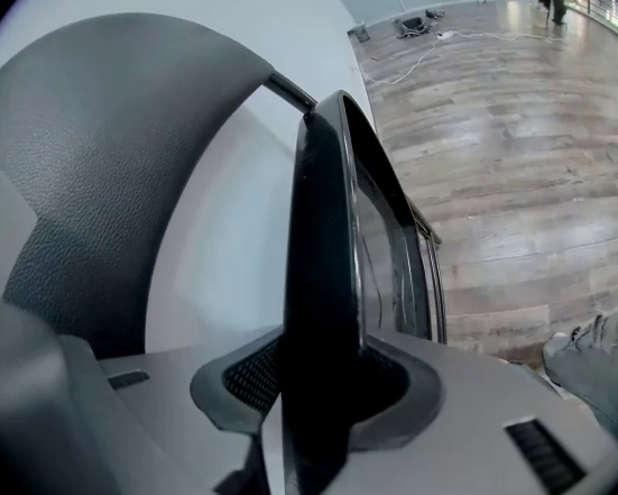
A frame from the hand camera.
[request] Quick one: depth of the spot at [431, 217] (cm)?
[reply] The spot at [431, 217] is at a depth of 65.8 cm.
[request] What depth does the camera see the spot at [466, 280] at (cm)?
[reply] The spot at [466, 280] appears at a camera distance of 52.6 cm.
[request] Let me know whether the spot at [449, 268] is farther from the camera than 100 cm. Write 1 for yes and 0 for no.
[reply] 0
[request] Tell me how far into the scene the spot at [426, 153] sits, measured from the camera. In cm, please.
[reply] The z-distance from the camera to the spot at [426, 153] is 71.0 cm.
